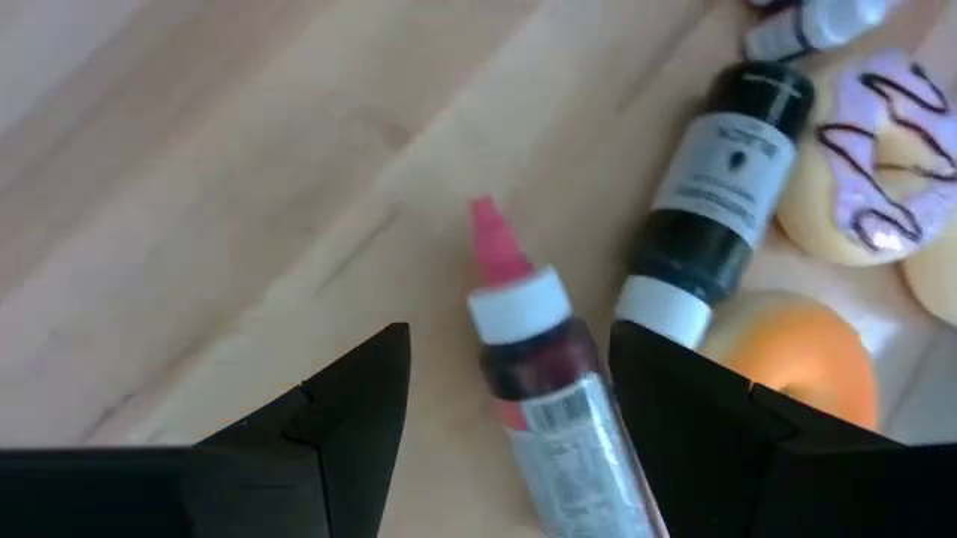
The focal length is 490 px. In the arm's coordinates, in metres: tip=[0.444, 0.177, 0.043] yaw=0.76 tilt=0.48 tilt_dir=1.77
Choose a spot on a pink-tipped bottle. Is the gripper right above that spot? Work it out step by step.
Pink-tipped bottle: pixel (542, 371)
Spot straight below the gripper: (491, 337)
Error right in the picture ≈ 0.012 m
Error up in the picture ≈ -0.009 m
Picture right, in the arm's axes = (cos(yaw), sin(yaw)) = (cos(0.76), sin(0.76)) = (0.725, 0.689)
Picture up, in the arm's axes = (-sin(yaw), cos(yaw)) = (-0.689, 0.725)
Move = error right × picture right + error up × picture up = 0.012 × (0.725, 0.689) + (-0.009) × (-0.689, 0.725) = (0.015, 0.002) m
Goal = tip + move = (0.444, 0.177) + (0.015, 0.002) = (0.459, 0.179) m
Distance to move = √(0.015² + 0.002²) = 0.015 m
Lined up (within 0.02 m)? 0.015 < 0.02, so yes
